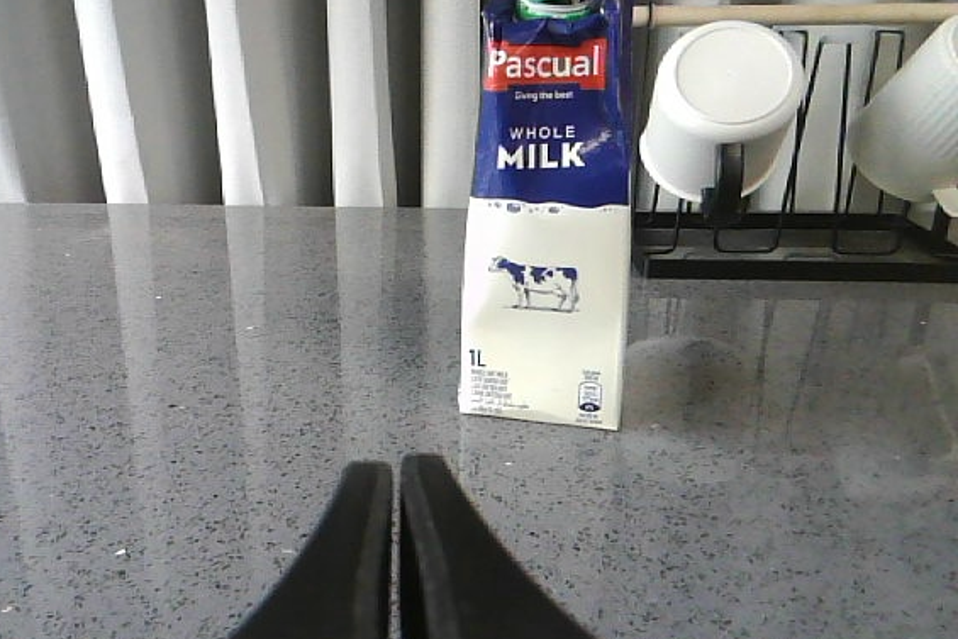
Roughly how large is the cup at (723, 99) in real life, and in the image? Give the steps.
Actual size ~ 11.7 cm
Edge pixels: (684, 196), (754, 24)
Size in the image = sqrt((754 - 684)**2 + (196 - 24)**2) = 186 px
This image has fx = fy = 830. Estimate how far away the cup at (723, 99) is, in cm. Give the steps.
Distance = focal length * actual size / size in the image = 830 * 11.7 / 186 = 52.2 cm
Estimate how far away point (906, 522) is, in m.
0.319
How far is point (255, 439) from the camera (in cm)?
38.4
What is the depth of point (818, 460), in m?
0.362
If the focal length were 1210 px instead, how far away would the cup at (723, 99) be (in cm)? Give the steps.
Distance = focal length * actual size / size in the image = 1210 * 11.7 / 186 = 76.1 cm
